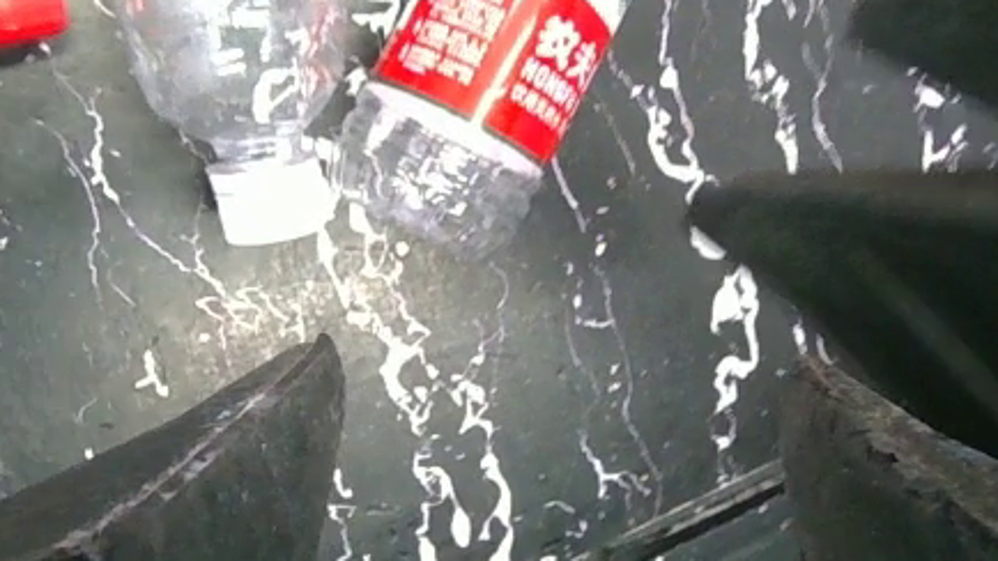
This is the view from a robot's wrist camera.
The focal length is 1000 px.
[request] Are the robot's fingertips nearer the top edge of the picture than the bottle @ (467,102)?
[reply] No.
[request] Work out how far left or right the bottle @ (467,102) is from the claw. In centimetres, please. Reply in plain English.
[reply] Measured sideways from the fingers, the position of the bottle @ (467,102) is 2.8cm left.
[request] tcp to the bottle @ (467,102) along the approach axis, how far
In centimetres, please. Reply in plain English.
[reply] Along where the gripper points, the separation between its tips and the bottle @ (467,102) is 13.6cm.
